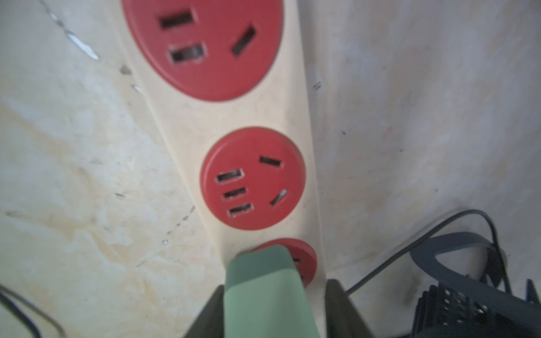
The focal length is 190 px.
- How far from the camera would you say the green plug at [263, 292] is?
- 2.6 inches
